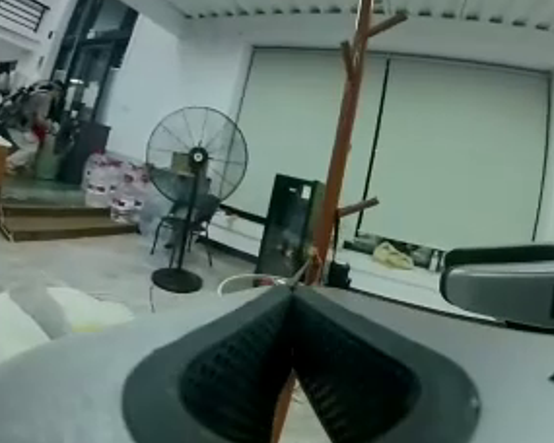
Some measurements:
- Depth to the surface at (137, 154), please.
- That's 163.2 inches.
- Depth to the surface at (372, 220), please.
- That's 123.5 inches.
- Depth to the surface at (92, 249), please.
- That's 102.1 inches.
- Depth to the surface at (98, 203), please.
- That's 125.3 inches.
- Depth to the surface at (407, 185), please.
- That's 115.7 inches.
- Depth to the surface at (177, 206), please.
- That's 117.0 inches.
